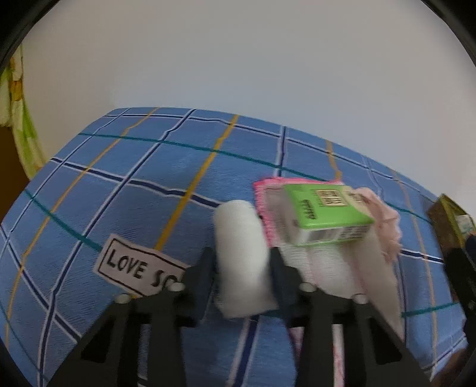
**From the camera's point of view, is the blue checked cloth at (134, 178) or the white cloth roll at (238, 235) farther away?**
blue checked cloth

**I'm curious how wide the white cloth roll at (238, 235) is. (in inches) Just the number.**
1.3

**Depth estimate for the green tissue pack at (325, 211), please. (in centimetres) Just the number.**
11.7

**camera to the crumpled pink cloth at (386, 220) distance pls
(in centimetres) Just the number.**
14.4

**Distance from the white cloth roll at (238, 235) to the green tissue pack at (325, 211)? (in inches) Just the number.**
2.4

